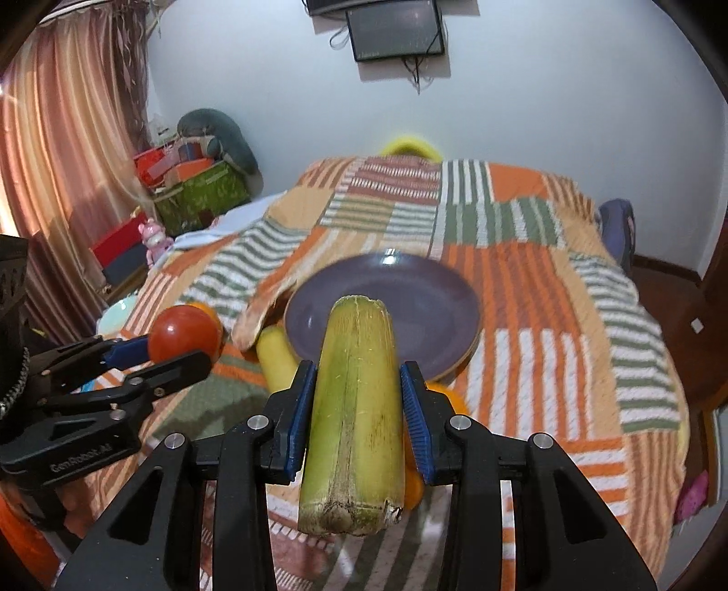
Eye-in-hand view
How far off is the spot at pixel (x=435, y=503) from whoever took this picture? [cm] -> 14.8 centimeters
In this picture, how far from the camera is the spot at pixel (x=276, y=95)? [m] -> 1.145 meters
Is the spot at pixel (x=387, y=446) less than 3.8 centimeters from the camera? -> no
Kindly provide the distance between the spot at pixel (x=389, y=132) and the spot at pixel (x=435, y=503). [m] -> 1.378 meters
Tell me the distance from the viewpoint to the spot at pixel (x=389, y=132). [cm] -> 115.6 centimeters
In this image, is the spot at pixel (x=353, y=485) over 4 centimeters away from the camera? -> yes
